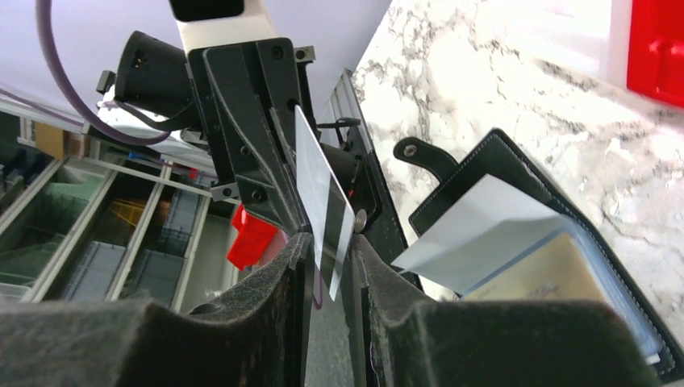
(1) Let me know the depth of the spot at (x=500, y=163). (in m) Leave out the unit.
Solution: 0.223
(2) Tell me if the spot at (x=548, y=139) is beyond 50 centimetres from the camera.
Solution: No
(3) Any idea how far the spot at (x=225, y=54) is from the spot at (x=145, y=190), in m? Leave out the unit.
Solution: 2.815
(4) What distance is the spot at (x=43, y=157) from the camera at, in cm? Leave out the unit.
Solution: 244.9
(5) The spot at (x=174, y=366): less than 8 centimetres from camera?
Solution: Yes
